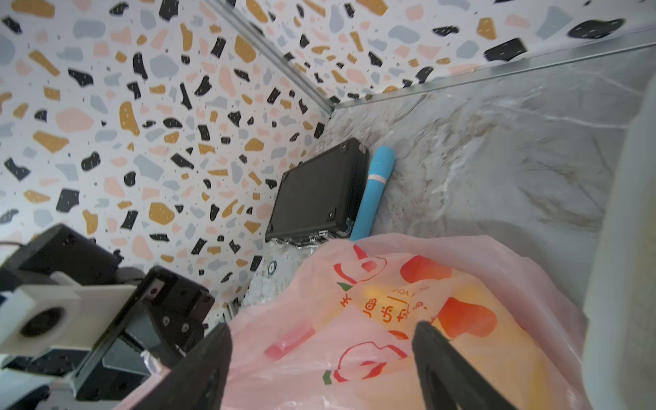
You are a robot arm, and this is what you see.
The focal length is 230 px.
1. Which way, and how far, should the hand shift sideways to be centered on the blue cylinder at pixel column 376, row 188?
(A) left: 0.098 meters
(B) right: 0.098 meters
B
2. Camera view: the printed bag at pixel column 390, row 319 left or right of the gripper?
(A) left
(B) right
B
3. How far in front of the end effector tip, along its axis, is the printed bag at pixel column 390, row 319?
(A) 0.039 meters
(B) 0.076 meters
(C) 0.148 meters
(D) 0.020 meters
B
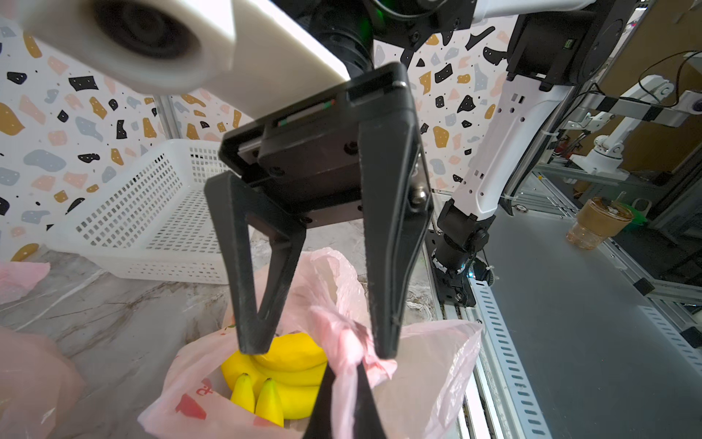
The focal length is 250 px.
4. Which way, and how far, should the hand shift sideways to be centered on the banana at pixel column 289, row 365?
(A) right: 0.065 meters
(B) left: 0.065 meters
B
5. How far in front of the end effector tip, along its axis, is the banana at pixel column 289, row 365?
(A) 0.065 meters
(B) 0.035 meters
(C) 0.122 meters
C
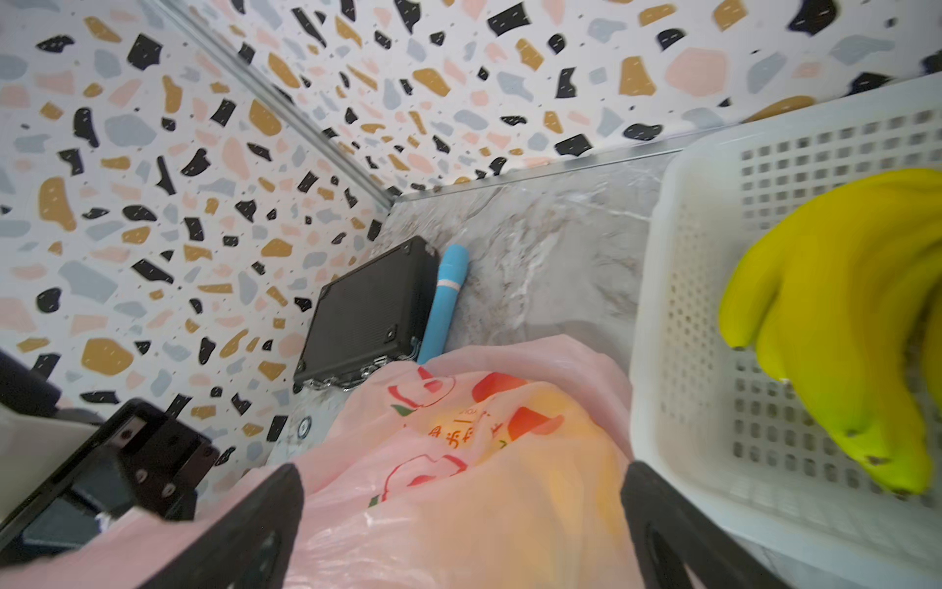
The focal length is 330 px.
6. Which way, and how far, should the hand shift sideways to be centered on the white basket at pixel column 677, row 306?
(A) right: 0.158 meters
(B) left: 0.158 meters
A
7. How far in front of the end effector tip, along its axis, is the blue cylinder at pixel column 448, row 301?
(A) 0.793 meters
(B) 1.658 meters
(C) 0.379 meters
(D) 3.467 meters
C
